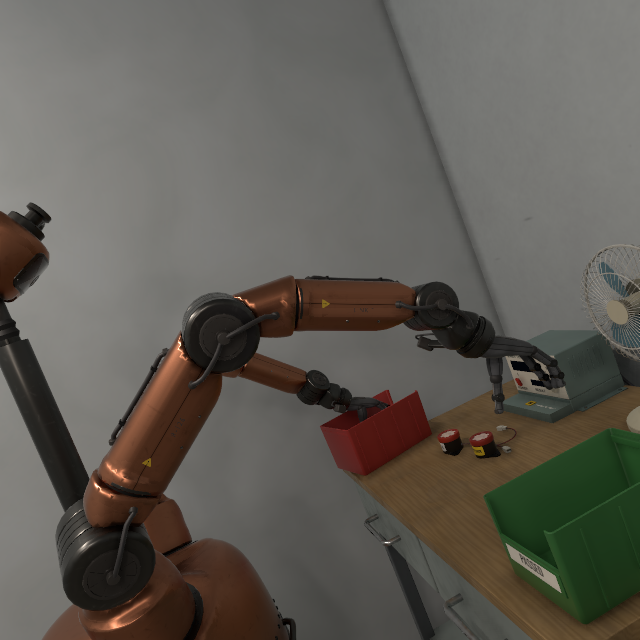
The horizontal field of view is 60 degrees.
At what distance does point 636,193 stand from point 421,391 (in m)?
0.86

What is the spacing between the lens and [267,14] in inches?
65.86

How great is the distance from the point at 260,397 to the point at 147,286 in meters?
0.46

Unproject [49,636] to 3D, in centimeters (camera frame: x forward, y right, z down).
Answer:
(86.3, -42.4, 49.7)

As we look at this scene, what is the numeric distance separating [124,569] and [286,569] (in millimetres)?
1087

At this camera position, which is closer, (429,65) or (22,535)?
(22,535)

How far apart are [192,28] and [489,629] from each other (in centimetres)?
166.8

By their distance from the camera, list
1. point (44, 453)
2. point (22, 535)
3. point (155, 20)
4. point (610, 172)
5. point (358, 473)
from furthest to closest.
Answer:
point (155, 20) → point (22, 535) → point (358, 473) → point (610, 172) → point (44, 453)

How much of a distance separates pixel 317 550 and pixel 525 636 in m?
1.04

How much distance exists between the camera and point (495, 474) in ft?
3.61

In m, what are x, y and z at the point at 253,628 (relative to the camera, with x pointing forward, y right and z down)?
(0.832, -0.101, 0.466)

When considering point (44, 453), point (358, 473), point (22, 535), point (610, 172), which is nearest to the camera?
point (44, 453)

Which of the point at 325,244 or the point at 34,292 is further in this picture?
the point at 325,244

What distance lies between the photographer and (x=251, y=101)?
1.66 m

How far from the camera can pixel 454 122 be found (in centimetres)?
166.1

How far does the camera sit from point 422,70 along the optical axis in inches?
67.35

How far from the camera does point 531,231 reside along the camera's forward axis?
1525mm

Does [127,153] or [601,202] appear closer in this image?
[601,202]

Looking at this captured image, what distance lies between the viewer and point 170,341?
5.220ft

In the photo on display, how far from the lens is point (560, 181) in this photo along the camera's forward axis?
4.436 feet

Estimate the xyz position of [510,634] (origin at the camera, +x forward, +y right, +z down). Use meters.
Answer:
(0.778, 0.269, 0.445)

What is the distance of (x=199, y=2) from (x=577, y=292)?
135.9 centimetres

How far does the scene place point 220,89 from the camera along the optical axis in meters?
1.64
